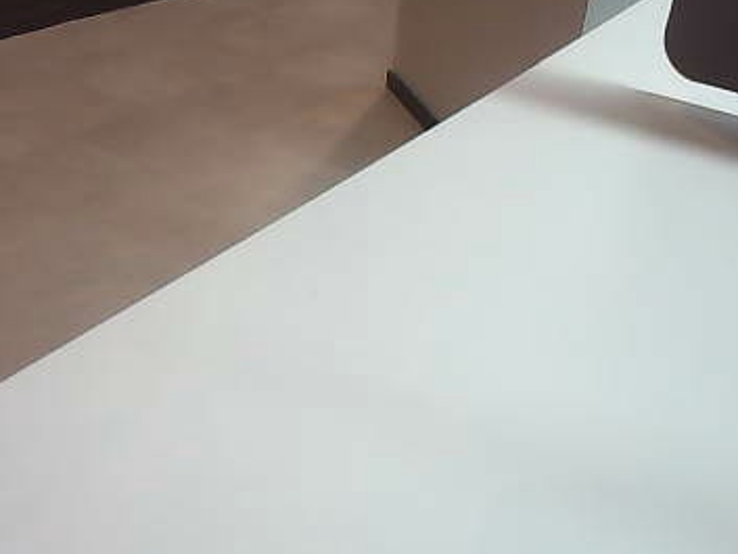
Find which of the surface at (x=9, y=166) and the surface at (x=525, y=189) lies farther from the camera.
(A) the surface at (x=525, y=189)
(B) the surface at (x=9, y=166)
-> B
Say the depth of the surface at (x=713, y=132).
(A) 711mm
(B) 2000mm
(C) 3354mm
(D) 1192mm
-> A
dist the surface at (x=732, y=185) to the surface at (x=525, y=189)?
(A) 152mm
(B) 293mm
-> A
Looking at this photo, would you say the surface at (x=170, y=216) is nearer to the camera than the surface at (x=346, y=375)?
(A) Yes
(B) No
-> B
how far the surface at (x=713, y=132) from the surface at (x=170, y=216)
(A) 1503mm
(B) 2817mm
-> A
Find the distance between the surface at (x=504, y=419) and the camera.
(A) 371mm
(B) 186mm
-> A
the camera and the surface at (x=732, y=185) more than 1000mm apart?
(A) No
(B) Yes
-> A
